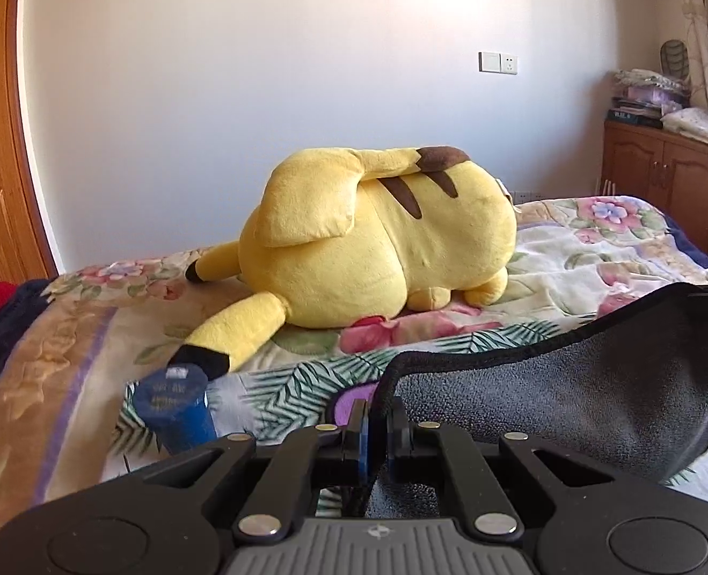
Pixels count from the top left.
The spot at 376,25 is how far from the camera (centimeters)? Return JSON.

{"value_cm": 120.0}

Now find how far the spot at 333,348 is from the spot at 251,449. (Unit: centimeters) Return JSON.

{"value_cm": 37.0}

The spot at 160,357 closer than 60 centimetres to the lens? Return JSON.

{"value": true}

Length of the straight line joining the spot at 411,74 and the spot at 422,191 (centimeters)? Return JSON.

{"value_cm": 104.0}

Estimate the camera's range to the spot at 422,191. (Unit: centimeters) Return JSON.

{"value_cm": 49.6}

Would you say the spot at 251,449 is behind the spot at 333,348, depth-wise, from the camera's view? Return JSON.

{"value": false}

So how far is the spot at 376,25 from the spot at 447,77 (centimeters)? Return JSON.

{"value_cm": 32.8}

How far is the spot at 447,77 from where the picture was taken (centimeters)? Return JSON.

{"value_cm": 131.5}

